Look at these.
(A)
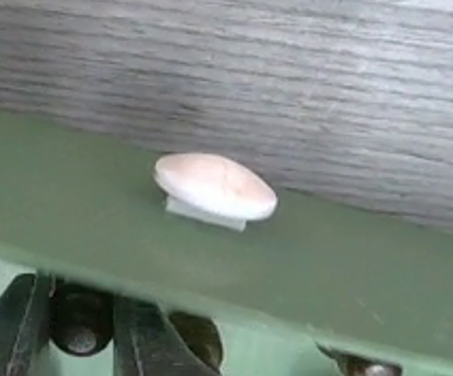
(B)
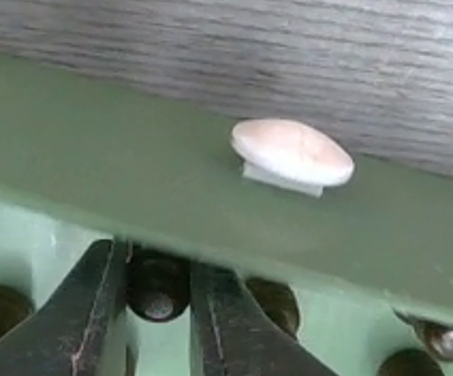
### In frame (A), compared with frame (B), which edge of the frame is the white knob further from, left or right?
Right.

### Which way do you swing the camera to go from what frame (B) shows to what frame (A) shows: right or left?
Right.

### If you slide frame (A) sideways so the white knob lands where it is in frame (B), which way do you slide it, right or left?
Right.

